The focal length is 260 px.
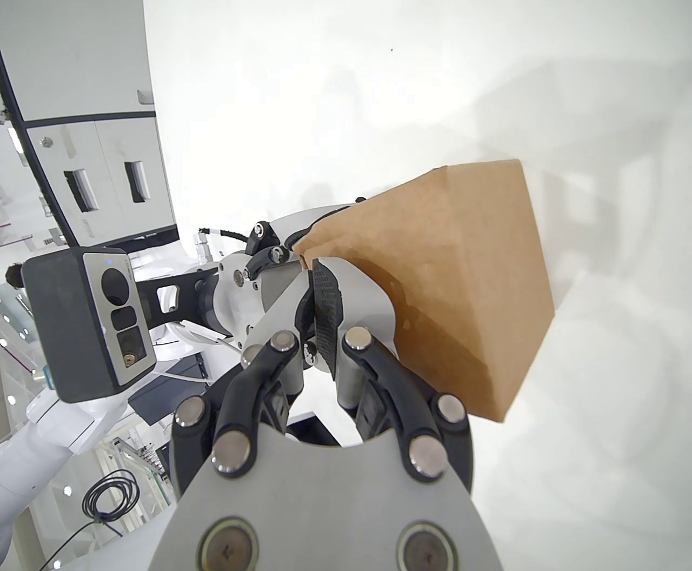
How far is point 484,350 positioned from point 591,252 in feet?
0.243

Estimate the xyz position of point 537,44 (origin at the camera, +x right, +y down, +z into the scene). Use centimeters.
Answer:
(8.4, -9.4, 9.3)

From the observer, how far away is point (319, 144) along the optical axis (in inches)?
7.94

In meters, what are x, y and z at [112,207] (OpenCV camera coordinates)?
(-0.625, -0.191, 0.715)

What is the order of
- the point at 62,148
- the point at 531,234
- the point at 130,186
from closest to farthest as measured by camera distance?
the point at 531,234, the point at 62,148, the point at 130,186

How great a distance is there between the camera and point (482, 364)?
0.292 feet

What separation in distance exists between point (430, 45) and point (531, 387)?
0.650 ft

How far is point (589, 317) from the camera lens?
0.376 feet

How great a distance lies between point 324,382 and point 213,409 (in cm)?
29.8

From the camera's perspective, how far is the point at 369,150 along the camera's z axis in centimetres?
17.2

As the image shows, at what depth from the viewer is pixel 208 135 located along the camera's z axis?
32.4cm

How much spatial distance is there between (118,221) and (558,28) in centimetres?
98.7

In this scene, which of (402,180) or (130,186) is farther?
(130,186)

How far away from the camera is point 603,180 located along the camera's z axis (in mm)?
95

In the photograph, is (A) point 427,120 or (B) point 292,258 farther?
(B) point 292,258

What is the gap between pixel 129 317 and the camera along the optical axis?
132 mm

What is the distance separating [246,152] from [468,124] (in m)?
0.232

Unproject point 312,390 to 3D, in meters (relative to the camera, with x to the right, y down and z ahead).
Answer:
(-0.032, 0.173, 0.385)

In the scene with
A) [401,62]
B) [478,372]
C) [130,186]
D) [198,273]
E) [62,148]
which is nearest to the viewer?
[478,372]

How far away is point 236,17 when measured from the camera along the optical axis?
0.214 m

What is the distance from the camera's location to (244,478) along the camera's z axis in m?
0.051

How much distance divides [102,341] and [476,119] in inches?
7.95
